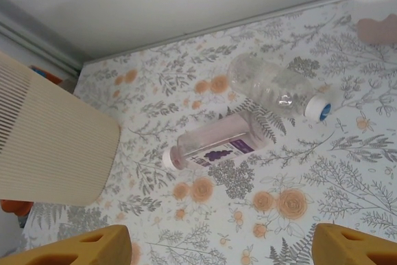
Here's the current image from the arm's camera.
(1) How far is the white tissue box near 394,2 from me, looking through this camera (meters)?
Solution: 0.305 m
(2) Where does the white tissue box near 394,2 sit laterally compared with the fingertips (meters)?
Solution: right by 0.198 m
